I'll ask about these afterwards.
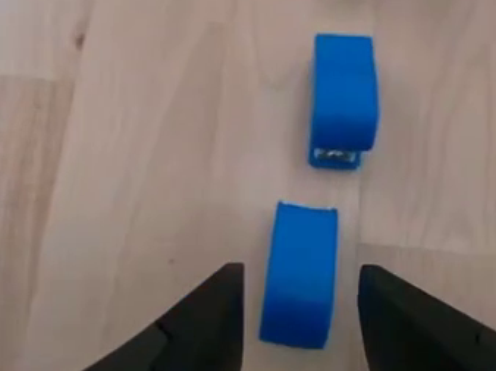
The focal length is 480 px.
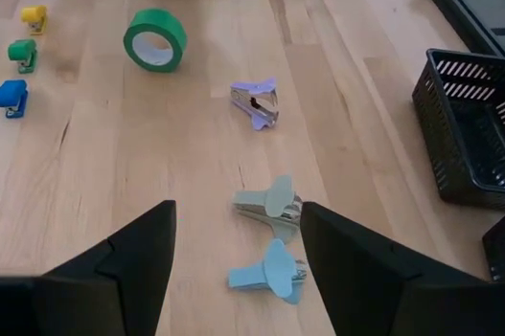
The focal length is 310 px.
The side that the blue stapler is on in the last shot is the left.
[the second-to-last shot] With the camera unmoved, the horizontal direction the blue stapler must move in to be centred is left.
